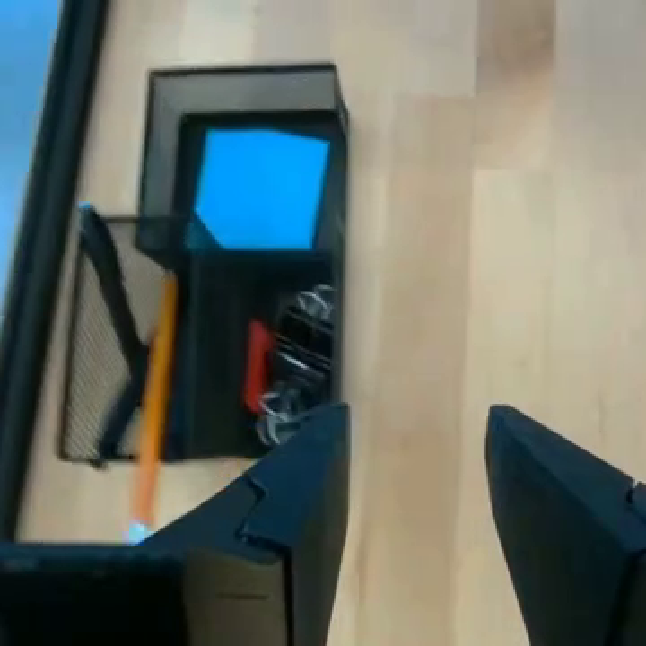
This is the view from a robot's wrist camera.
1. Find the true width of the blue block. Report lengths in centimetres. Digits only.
7.1
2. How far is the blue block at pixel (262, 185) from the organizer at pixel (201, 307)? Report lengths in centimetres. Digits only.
9.5
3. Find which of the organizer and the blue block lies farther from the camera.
blue block
